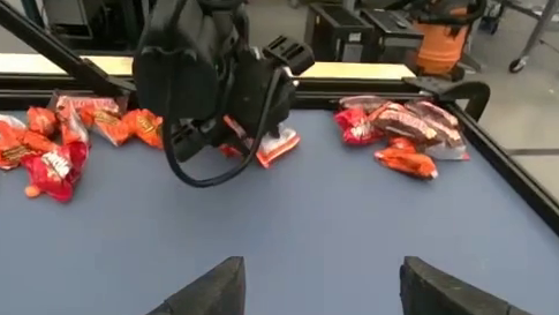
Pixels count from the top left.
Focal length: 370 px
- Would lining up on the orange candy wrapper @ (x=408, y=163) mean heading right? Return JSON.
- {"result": true}
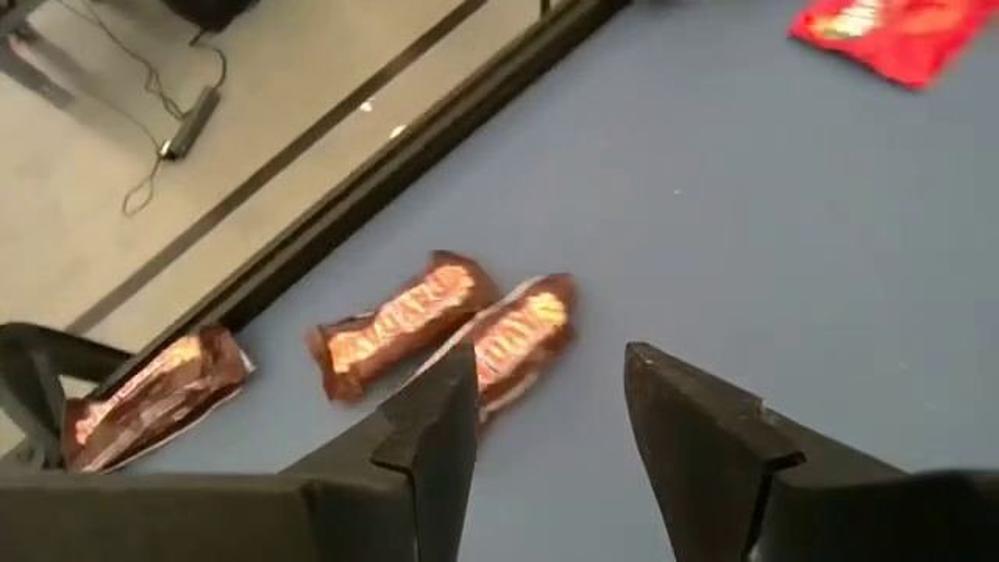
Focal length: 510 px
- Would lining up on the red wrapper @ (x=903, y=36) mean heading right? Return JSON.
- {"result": true}
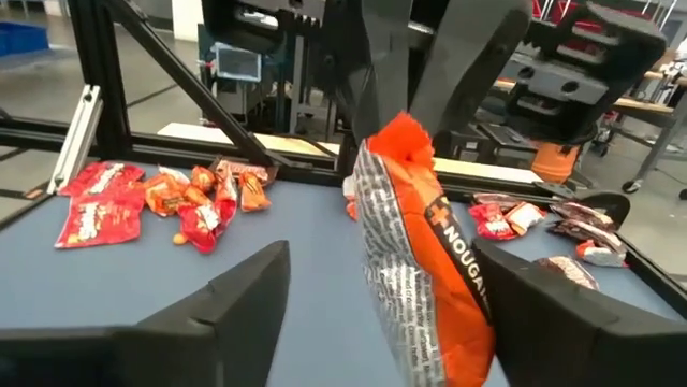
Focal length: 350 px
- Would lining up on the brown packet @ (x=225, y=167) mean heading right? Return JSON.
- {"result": false}
